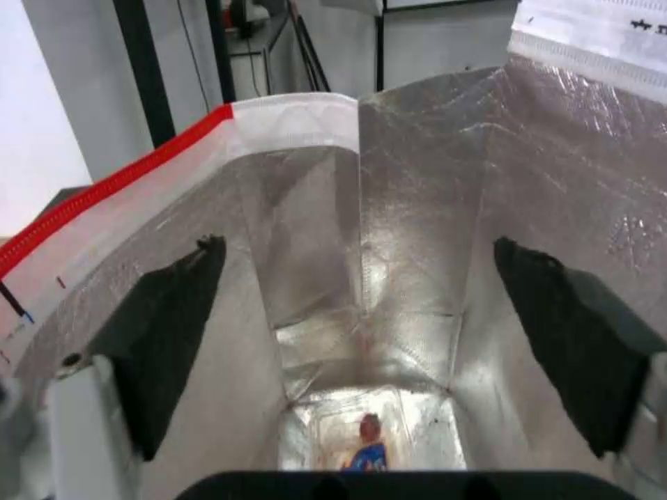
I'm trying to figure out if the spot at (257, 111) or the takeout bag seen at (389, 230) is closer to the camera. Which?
the spot at (257, 111)
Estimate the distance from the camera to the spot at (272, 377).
357 millimeters
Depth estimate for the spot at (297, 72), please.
2842 millimeters
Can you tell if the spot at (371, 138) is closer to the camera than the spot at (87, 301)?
no
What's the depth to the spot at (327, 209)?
279 millimeters
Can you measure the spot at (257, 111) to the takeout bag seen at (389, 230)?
134 millimeters
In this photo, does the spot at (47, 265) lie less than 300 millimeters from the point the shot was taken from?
yes
